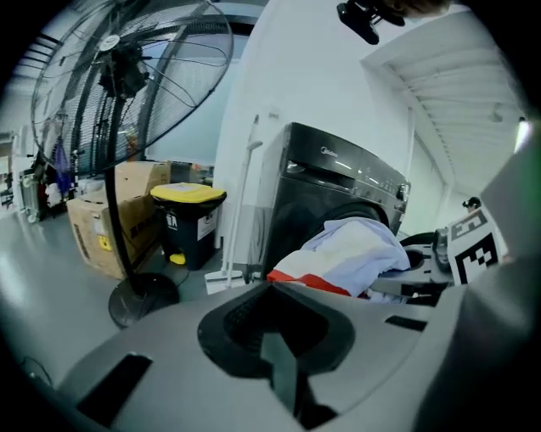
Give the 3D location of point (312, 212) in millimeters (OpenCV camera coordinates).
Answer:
(109, -9, 319)

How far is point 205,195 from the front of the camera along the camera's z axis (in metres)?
0.697

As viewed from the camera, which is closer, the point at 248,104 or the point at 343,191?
the point at 343,191

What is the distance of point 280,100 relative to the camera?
80.0 centimetres

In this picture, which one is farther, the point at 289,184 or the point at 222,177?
the point at 222,177

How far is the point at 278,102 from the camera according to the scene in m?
0.804

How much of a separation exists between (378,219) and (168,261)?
126.3 centimetres

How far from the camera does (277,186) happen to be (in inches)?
11.74

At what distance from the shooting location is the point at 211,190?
812 millimetres

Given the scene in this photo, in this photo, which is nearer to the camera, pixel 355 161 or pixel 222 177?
pixel 355 161

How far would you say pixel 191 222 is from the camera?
671 millimetres

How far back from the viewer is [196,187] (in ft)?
2.589

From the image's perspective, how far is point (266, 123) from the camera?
0.849m

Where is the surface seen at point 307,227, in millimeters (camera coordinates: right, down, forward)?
(100, 32, 334)

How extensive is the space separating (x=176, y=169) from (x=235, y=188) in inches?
31.36

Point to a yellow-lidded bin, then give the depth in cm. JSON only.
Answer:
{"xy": [187, 222], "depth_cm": 66.1}

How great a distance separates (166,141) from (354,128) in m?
1.880

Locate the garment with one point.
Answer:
(354, 254)

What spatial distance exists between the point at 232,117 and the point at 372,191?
38.91 inches
